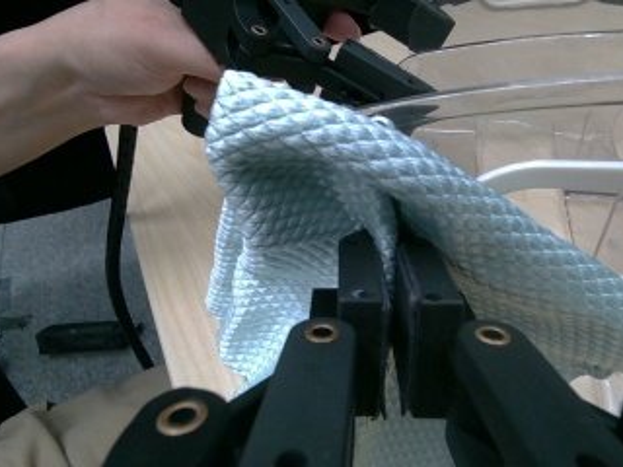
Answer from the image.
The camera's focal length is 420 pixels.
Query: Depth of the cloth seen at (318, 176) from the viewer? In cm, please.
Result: 9.1
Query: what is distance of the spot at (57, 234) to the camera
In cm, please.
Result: 140.9
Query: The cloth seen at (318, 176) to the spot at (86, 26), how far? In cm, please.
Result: 16.8
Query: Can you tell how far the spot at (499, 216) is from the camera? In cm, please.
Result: 8.2
